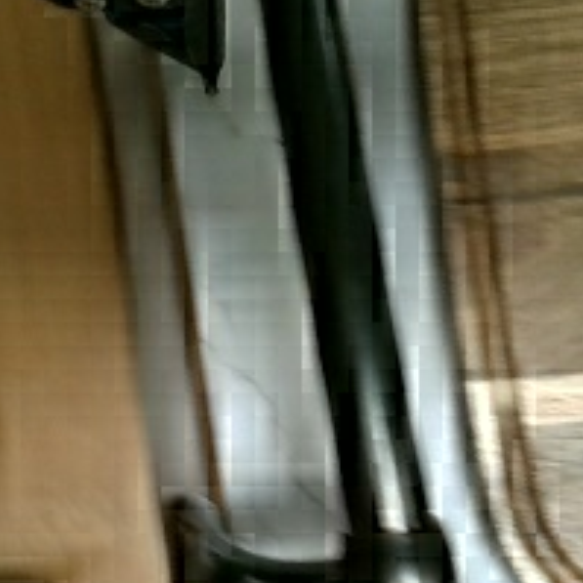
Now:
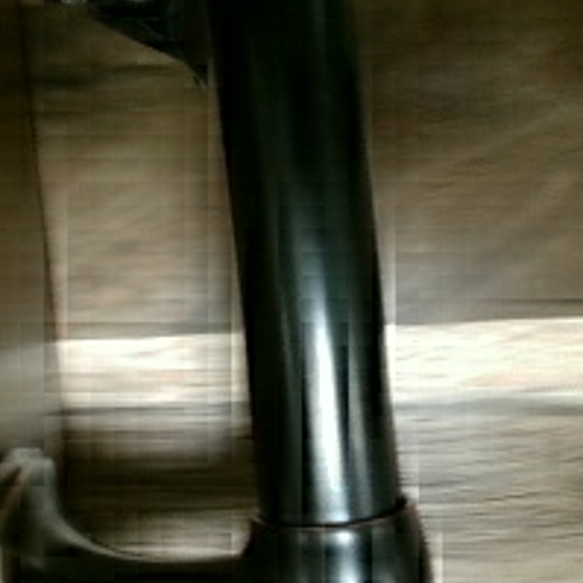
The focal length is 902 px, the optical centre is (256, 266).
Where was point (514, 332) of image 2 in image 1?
out of view
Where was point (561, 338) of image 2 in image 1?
out of view
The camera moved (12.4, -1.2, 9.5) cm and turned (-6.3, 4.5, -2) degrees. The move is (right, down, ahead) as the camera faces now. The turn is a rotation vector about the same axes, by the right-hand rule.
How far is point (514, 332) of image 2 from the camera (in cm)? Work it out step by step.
Same point in image 1: out of view, so can't triangulate
Depth by eye ≈ 19.6 cm
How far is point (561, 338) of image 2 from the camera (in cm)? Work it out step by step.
Same point in image 1: out of view, so can't triangulate
Depth by eye ≈ 19.7 cm
